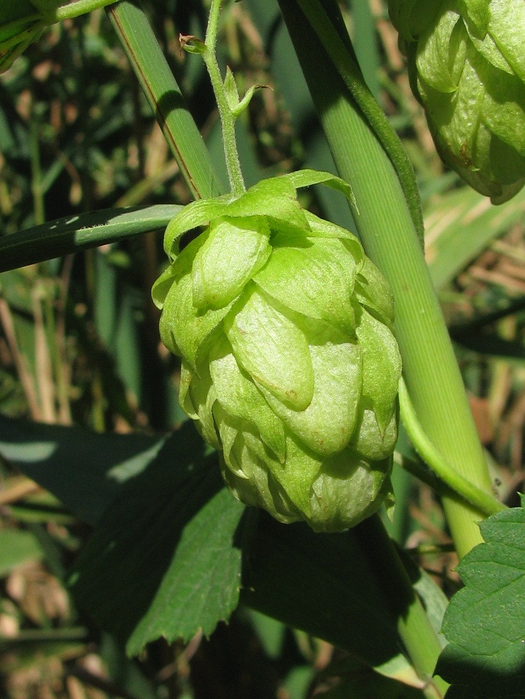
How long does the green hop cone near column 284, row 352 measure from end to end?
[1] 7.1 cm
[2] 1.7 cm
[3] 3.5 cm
[3]
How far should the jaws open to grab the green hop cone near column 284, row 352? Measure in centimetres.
2.2 cm
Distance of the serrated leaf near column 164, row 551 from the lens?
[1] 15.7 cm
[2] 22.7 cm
[1]
